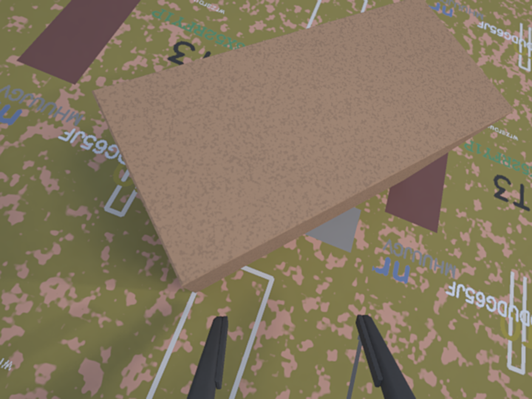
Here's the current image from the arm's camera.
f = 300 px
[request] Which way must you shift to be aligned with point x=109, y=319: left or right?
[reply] left
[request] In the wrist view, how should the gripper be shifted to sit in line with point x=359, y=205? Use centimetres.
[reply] right 6.0; up 0.0
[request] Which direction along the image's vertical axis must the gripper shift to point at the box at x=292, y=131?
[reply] up
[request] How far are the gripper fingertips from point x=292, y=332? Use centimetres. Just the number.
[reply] 5.5
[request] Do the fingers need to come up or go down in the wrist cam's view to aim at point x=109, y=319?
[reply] down
